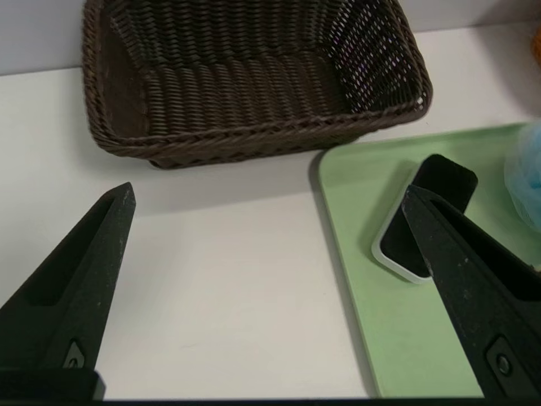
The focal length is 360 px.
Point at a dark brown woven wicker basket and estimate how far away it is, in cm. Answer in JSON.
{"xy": [227, 80], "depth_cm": 42.9}
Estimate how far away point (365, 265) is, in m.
0.354
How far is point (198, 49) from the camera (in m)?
0.429
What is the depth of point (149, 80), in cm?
42.2
